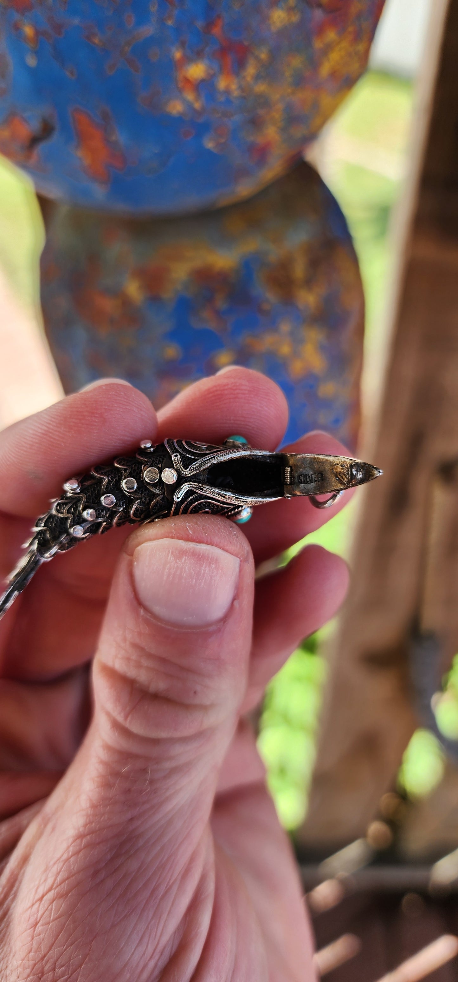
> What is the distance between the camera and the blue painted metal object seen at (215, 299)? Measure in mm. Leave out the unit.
383
